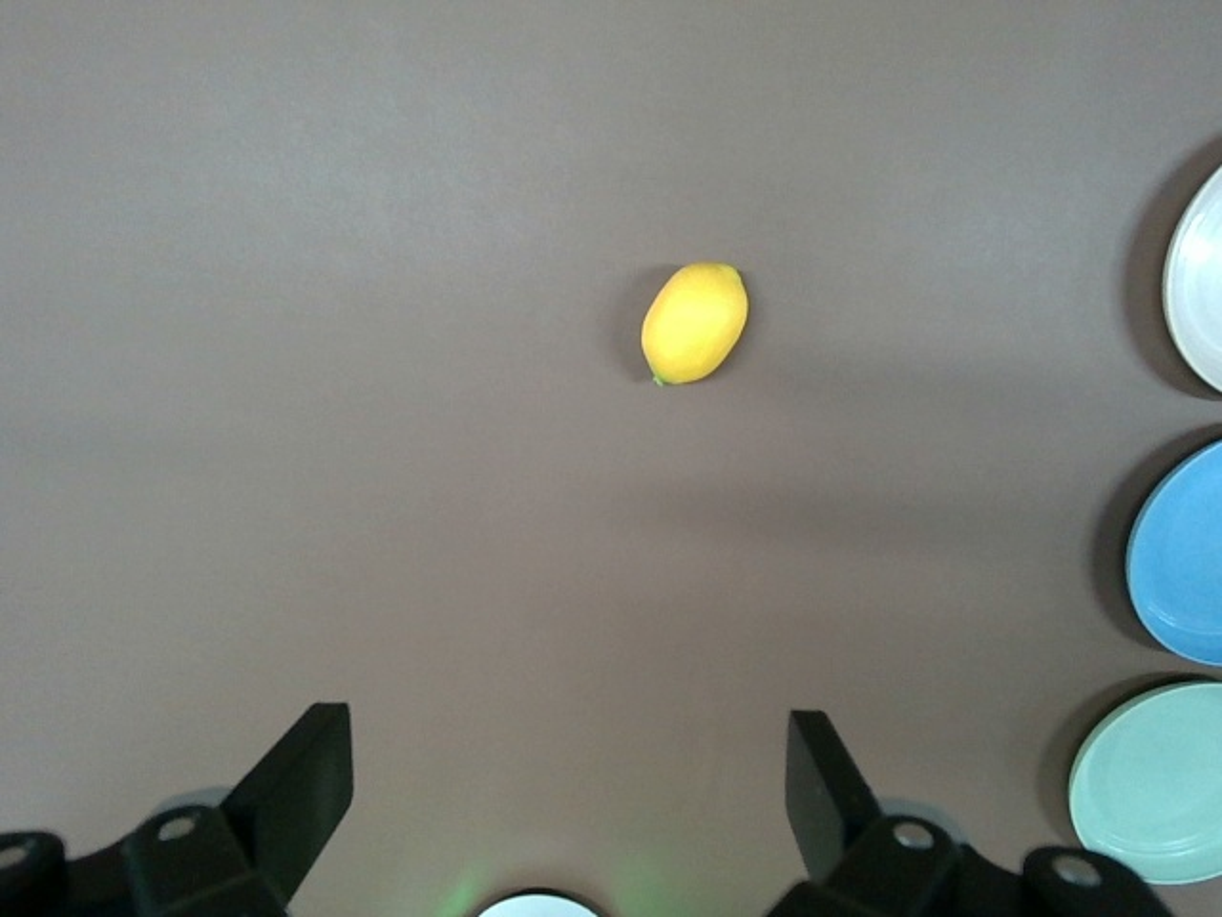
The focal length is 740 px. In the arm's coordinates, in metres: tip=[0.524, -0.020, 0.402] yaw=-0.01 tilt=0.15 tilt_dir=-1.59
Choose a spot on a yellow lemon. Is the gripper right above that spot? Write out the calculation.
Yellow lemon: at (697, 314)
Spot straight below the gripper: (603, 423)
Offset right in the image ≈ 0.065 m
Offset up in the image ≈ 0.082 m
Image right, in the arm's axes = (cos(yaw), sin(yaw)) = (cos(-0.01), sin(-0.01)) = (1.000, -0.010)
Image up, in the arm's axes = (-sin(yaw), cos(yaw)) = (0.010, 1.000)
Move = offset right · image right + offset up · image up = 0.065 · (1.000, -0.010) + 0.082 · (0.010, 1.000) = (0.066, 0.081) m
Target = tip + move = (0.524, -0.020) + (0.066, 0.081) = (0.590, 0.061) m
Length of the move = √(0.066² + 0.081²) = 0.104 m
Lined up (within 0.02 m)? 0.104 ≥ 0.02, so no
